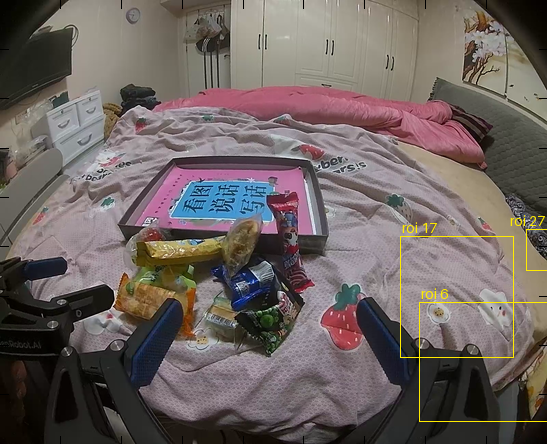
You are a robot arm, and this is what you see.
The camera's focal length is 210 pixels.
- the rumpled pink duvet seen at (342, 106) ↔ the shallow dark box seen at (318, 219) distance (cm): 70.2
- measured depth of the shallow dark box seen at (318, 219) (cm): 30.6
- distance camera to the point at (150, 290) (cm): 18.5
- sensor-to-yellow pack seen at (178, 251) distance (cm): 21.5
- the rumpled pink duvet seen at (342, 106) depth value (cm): 71.4
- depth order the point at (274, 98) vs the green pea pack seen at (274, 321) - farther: point at (274, 98)
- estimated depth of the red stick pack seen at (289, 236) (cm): 22.2
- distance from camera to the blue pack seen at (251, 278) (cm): 20.6
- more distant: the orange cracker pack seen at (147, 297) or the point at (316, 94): point at (316, 94)
